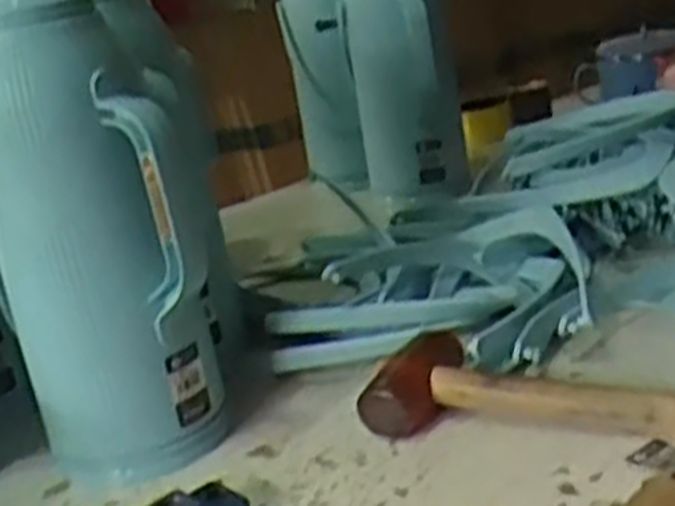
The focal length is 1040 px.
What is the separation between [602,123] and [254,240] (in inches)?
19.26

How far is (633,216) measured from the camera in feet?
3.605

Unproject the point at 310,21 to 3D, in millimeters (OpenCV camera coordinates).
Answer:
(-38, -327, 1472)

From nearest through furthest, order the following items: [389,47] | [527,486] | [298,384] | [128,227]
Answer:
[527,486] → [128,227] → [298,384] → [389,47]

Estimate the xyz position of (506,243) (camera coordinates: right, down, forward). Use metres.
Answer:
(0.161, -0.009, 0.987)

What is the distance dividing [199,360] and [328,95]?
0.788 metres

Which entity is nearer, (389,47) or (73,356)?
(73,356)

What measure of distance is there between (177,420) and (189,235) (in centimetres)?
14.5

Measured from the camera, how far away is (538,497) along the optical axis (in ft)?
2.122

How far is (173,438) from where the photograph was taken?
77.5cm

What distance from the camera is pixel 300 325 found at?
89.8cm

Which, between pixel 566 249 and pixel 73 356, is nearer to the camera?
pixel 73 356

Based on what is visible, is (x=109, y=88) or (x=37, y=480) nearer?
(x=109, y=88)

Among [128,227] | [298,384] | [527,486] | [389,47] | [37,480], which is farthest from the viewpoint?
[389,47]

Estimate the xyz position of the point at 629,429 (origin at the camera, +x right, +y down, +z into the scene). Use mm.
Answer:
(193, 117, 682)

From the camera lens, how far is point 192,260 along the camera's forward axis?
0.723 meters

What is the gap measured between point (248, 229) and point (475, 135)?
51.5 cm

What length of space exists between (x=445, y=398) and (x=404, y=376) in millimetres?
37

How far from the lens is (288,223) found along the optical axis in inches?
53.45

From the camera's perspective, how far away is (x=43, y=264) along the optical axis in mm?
742

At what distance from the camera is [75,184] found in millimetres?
724

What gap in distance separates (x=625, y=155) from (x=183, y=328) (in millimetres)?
640

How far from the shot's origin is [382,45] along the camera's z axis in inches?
53.96
